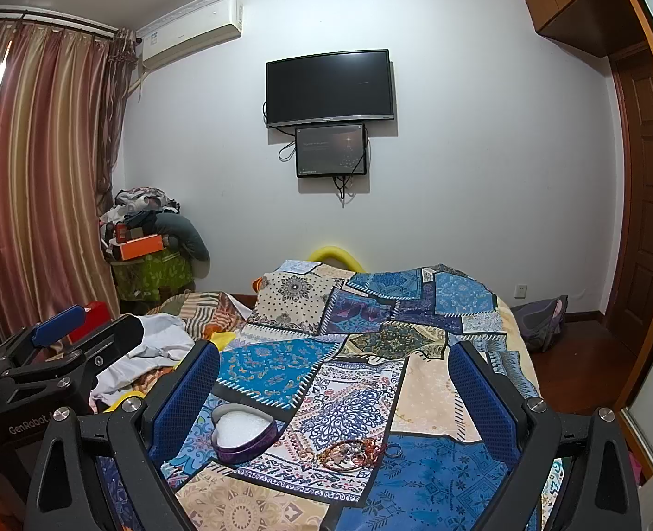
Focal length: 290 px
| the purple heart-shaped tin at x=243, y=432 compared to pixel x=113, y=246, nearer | purple heart-shaped tin at x=243, y=432 |
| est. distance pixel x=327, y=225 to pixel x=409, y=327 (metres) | 1.12 |
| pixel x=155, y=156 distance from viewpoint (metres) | 1.79 |
